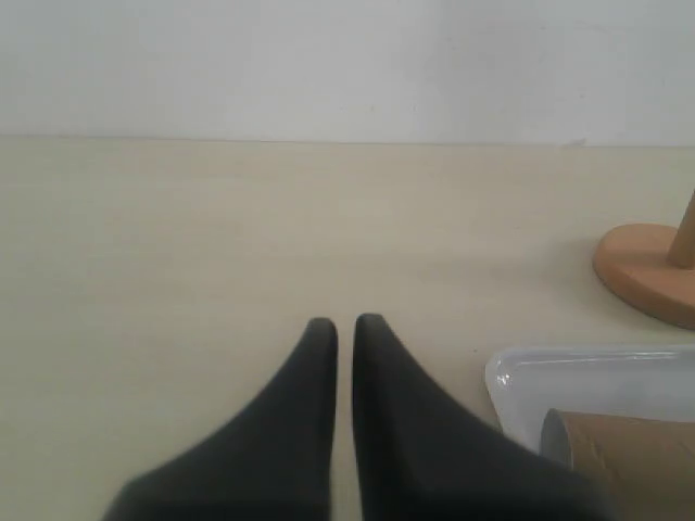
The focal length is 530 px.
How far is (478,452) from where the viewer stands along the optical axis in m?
0.065

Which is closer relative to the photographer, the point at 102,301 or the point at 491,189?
the point at 102,301

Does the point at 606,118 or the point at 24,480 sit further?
the point at 606,118

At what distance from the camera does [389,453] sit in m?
0.066

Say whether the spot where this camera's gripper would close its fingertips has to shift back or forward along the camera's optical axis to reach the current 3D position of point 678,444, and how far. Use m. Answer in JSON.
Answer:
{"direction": "forward", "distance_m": 0.112}

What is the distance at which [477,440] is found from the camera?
0.068 meters

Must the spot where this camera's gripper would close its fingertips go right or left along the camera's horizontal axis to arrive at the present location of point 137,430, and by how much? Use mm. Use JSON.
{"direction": "left", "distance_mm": 123}

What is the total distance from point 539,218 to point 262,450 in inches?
20.66

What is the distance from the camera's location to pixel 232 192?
0.564m

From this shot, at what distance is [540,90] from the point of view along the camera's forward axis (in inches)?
26.01

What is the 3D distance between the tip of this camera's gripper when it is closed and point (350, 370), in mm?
251

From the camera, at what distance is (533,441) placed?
0.320 metres

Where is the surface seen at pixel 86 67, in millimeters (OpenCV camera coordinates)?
(-300, -195, 625)

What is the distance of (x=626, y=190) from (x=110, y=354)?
0.547 metres

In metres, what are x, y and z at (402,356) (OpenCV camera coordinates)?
(0.010, 0.022, 0.096)

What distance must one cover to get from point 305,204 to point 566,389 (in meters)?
0.300

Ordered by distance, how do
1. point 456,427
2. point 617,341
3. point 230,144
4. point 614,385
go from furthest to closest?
point 230,144 → point 617,341 → point 614,385 → point 456,427

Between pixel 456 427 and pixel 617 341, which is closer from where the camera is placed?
pixel 456 427

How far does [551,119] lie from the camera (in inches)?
26.89

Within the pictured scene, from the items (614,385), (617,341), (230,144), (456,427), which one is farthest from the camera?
(230,144)

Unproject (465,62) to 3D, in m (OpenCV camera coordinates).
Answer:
(0.142, -0.206, 0.637)

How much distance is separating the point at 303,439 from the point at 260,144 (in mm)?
630

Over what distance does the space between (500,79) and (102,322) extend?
513 mm

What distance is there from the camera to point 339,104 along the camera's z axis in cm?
66.0

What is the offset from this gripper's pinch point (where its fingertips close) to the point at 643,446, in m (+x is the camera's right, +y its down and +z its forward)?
(0.126, 0.058, 0.112)

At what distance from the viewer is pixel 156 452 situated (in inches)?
11.96

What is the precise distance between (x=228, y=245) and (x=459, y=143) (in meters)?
0.358
